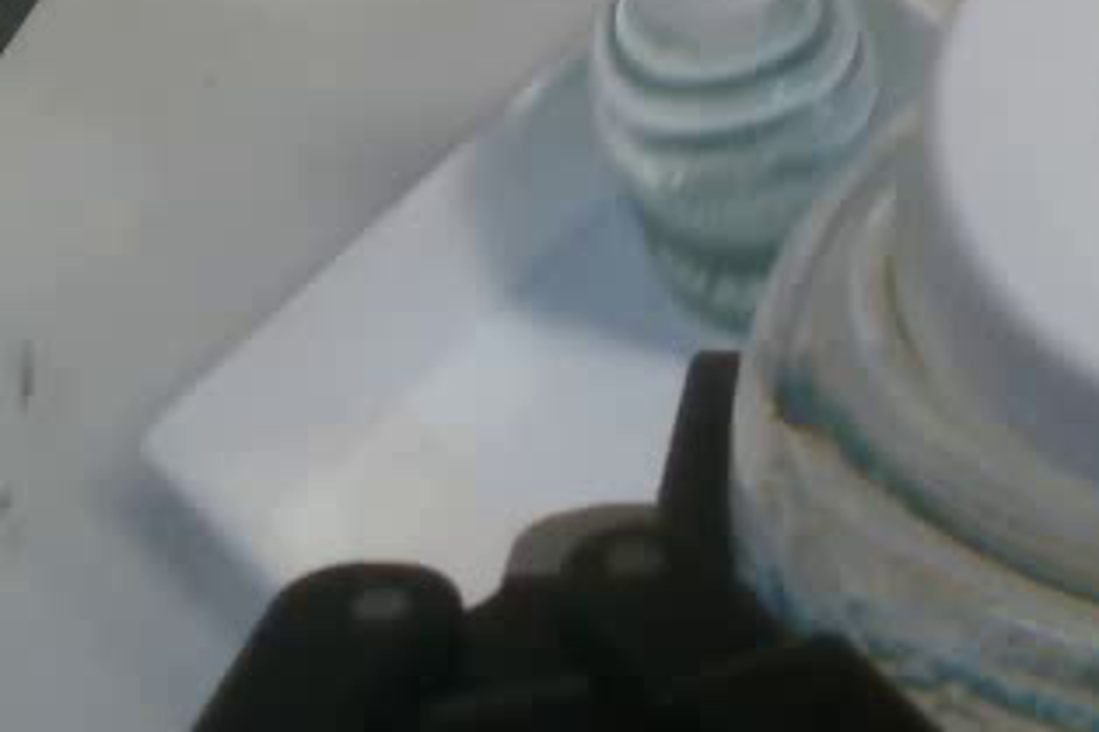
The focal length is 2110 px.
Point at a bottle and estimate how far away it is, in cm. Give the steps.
Pixel: (733, 71)
Edges: (601, 135), (855, 18)
Size in the image = sqrt((855 - 601)**2 + (135 - 18)**2) = 280 px
Actual size ~ 5.9 cm
Depth = focal length * actual size / size in the image = 2110 * 5.9 / 280 = 44.5 cm
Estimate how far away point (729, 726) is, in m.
0.110
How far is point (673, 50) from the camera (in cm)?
40.3
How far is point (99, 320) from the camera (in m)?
0.570
